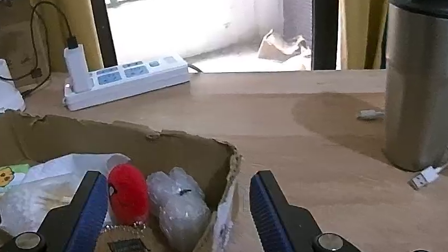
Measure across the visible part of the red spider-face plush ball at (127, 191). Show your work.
Physical span ≈ 4.8 cm
Opposite edges: (125, 160), (131, 226)
Span in the image = sqrt((131 - 125)^2 + (226 - 160)^2) = 66 px
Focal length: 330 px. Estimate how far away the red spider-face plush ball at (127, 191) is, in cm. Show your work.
Depth = focal length * physical span / span in the image = 330 * 4.8 / 66 = 24.0 cm
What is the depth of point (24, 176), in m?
0.291
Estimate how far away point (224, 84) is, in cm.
48.2
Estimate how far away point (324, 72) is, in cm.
46.3
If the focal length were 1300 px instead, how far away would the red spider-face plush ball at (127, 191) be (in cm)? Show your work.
Depth = focal length * physical span / span in the image = 1300 * 4.8 / 66 = 94.5 cm
